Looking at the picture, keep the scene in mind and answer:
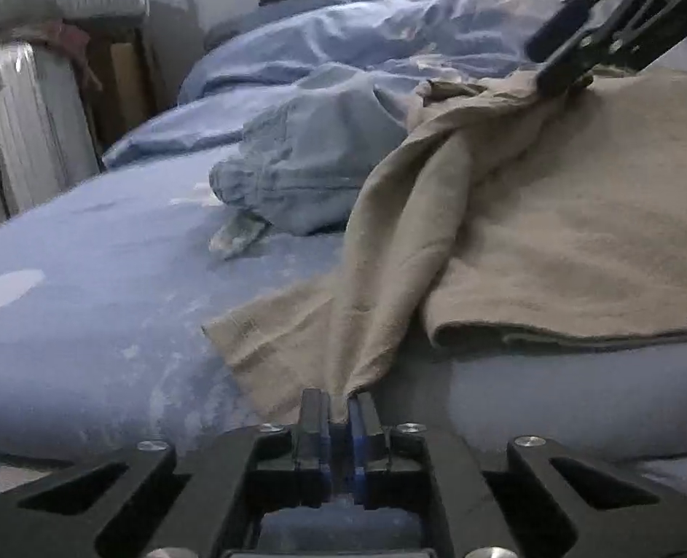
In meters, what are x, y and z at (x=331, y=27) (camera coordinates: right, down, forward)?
(-0.024, -0.534, 1.069)

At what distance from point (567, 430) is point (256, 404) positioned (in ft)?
0.347

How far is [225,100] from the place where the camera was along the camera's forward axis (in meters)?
0.947

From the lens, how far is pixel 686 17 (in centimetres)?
21.1

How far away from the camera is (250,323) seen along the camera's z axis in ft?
0.720

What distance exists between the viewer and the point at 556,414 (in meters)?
0.159

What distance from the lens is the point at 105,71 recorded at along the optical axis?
1.249 m

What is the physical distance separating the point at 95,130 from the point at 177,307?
125.0 cm

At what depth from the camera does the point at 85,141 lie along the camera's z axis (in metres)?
1.142

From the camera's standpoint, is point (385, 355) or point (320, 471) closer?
point (320, 471)

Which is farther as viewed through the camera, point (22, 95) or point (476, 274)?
point (22, 95)

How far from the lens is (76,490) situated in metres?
0.078

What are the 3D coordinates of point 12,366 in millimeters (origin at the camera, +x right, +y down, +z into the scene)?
(-167, 45, 236)

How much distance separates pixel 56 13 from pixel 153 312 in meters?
1.106

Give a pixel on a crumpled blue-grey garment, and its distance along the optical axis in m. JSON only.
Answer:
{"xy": [310, 154], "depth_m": 0.330}

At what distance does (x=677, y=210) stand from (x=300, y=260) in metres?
0.204

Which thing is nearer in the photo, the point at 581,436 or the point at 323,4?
the point at 581,436

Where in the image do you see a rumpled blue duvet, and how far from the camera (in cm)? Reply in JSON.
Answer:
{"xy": [376, 30], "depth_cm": 102.6}

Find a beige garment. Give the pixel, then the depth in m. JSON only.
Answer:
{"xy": [631, 212], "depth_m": 0.246}

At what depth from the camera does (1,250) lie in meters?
0.453

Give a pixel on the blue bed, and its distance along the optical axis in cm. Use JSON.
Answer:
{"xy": [48, 314], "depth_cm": 28.7}
